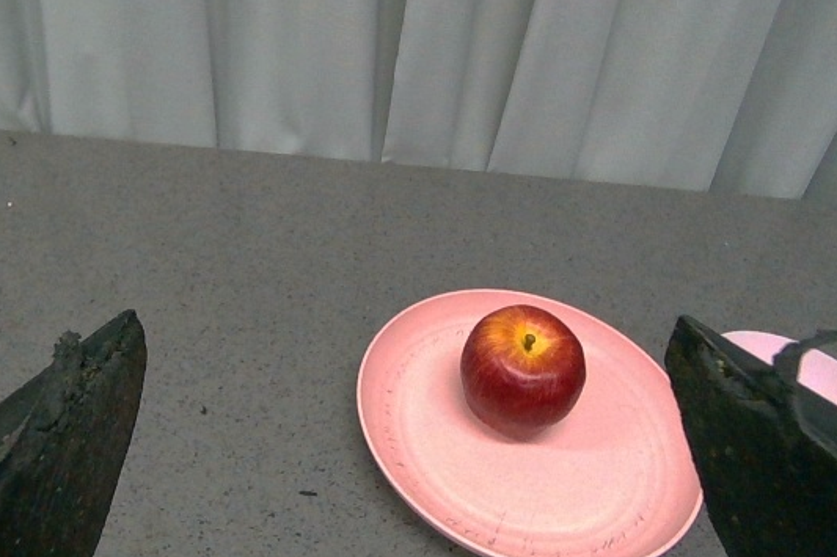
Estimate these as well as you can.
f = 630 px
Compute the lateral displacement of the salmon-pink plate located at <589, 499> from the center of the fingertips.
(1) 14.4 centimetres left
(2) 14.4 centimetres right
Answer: (2)
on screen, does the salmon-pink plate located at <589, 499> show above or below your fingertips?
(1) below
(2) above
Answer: (1)
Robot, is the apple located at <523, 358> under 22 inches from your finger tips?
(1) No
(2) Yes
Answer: (2)
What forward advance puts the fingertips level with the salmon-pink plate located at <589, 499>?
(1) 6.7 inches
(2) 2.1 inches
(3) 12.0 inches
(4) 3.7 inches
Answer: (1)
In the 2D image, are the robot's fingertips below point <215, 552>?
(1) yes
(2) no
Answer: (2)
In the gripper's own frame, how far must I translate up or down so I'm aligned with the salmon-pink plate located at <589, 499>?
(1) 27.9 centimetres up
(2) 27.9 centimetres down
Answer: (2)
